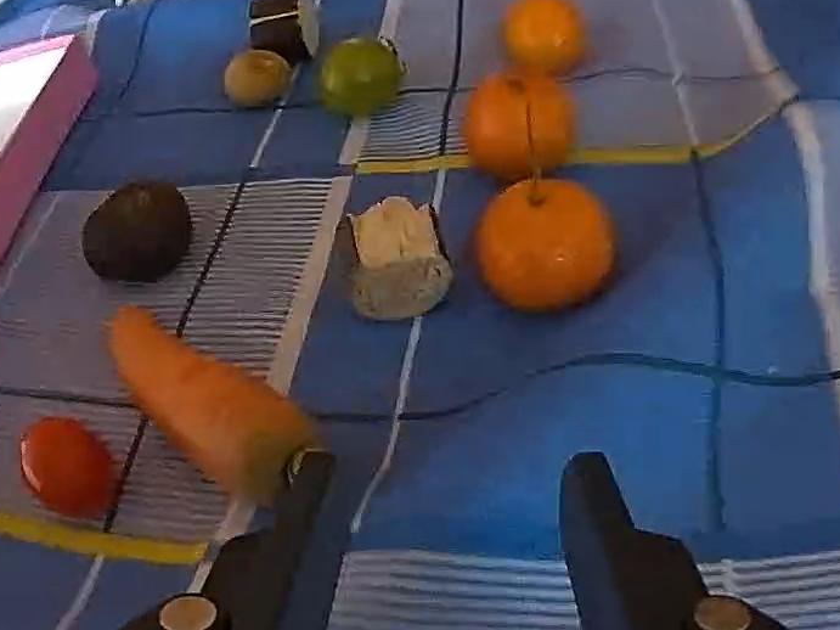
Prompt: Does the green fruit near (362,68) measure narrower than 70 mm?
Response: yes

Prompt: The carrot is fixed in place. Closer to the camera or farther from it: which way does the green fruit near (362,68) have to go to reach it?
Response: closer

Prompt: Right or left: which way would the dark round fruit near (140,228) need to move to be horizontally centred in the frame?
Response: right

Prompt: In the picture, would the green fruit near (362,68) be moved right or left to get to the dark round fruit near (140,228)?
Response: left

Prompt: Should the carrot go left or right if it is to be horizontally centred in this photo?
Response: right

